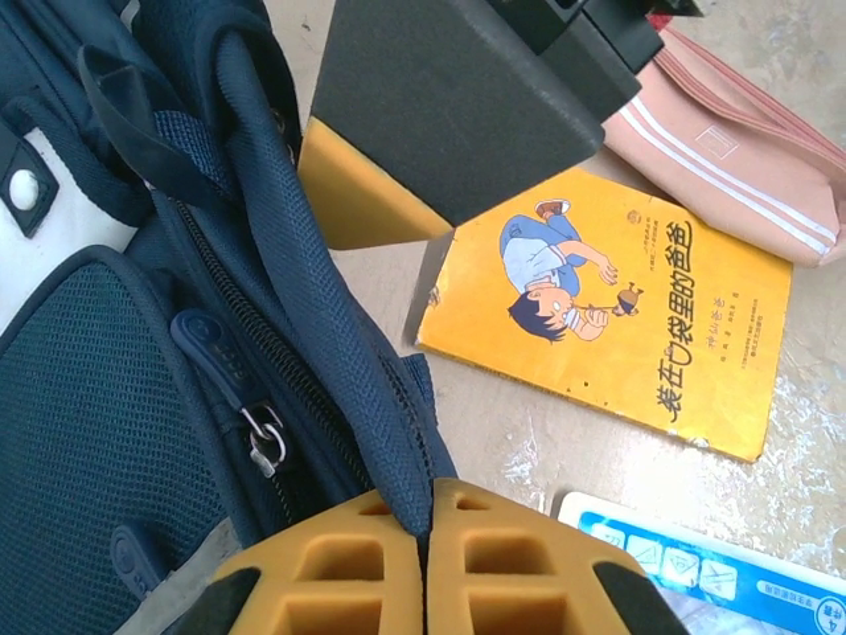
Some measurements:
For the yellow book seen at (588, 290) to come early in a sideways sweep across the picture, which side should the sweep start on, left or right?
Answer: right
When the bag seen at (198, 377) is dragged toward the photo's centre, which side of it leads, left or right?
Answer: right
